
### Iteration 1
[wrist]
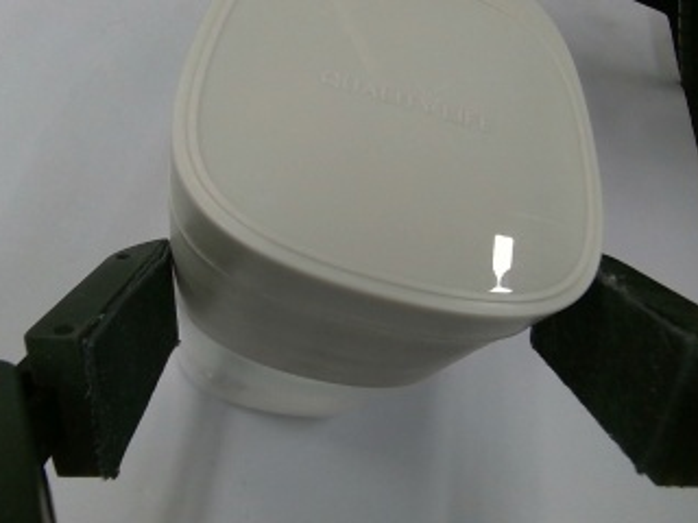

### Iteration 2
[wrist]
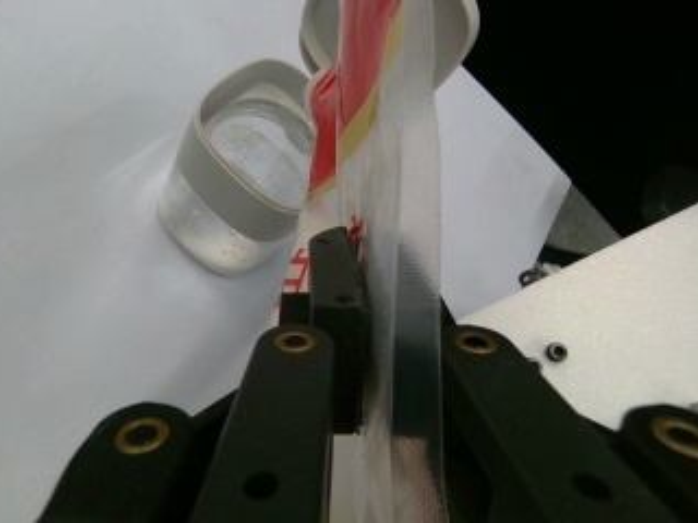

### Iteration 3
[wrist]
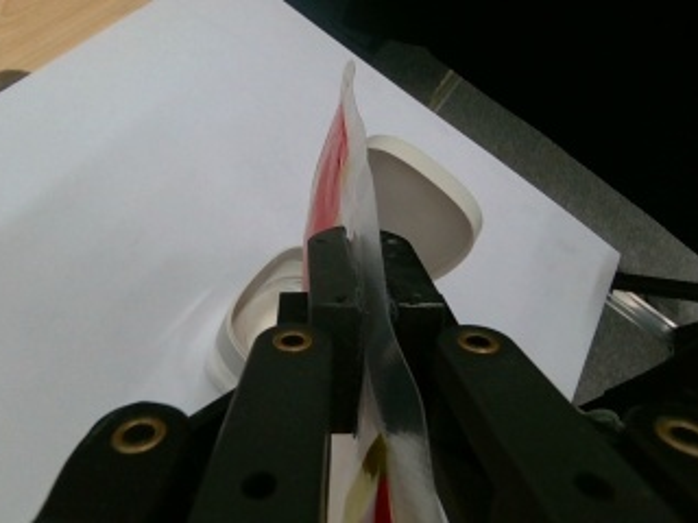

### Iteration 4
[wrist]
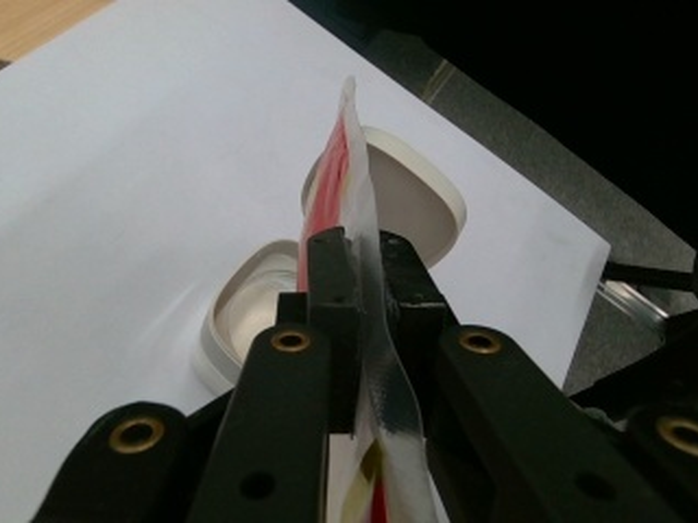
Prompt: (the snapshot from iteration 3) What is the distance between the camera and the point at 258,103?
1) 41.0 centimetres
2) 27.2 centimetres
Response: 1

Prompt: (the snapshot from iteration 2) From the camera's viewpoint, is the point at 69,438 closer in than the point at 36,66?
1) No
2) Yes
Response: 2

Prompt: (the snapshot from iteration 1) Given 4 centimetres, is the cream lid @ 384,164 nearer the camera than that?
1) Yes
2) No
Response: 2

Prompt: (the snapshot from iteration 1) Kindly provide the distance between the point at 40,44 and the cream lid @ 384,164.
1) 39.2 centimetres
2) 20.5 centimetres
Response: 2

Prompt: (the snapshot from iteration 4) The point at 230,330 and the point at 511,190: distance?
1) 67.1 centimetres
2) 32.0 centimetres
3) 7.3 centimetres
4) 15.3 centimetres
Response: 2

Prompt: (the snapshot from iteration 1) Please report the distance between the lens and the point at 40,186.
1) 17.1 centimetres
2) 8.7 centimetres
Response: 1

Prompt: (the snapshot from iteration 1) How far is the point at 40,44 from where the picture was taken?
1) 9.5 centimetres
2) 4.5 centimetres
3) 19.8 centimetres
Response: 3

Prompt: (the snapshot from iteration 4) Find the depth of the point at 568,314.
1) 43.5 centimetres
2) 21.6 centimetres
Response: 1

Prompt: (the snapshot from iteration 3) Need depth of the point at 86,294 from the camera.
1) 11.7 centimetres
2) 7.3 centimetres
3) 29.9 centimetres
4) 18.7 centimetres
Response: 3

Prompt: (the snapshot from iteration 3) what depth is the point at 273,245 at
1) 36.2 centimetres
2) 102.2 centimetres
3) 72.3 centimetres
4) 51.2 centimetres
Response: 1

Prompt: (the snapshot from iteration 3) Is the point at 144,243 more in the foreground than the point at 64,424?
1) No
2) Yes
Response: 1

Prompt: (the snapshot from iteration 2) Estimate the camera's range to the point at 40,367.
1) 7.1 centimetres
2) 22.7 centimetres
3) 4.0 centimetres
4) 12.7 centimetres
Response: 2

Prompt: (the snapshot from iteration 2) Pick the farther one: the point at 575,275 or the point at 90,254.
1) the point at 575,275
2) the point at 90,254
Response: 2

